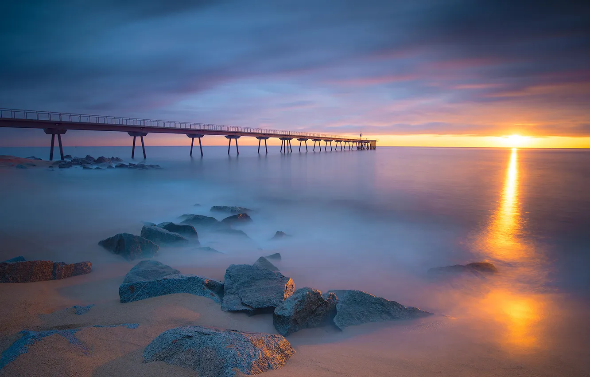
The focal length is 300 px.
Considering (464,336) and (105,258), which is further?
(105,258)

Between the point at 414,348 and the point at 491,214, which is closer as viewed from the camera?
the point at 414,348

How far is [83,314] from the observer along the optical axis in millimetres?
3533

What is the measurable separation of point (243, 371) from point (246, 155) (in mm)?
67451

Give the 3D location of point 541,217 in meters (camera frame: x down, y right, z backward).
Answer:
(1.21, 10.13, -12.22)

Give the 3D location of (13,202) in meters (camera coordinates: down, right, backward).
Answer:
(0.57, -11.49, -12.11)

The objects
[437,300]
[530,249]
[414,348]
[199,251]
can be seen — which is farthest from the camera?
[530,249]

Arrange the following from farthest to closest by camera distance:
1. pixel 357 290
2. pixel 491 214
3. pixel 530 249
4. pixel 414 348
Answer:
pixel 491 214 > pixel 530 249 > pixel 357 290 > pixel 414 348

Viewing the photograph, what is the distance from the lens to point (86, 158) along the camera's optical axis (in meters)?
35.9

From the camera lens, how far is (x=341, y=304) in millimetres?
4152

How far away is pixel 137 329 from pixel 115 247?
3.57m

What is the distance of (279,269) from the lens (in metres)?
6.31

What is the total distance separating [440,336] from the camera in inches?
155

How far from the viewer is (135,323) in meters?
3.35

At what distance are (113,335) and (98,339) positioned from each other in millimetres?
146

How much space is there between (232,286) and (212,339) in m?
1.73

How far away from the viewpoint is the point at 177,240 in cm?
698

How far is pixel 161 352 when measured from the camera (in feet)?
8.68

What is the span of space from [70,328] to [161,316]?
89cm

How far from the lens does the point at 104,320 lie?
3.45 meters

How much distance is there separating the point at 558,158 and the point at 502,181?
6221cm

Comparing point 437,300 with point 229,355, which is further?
point 437,300

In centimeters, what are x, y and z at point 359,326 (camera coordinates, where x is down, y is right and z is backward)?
(185, 87, -400)
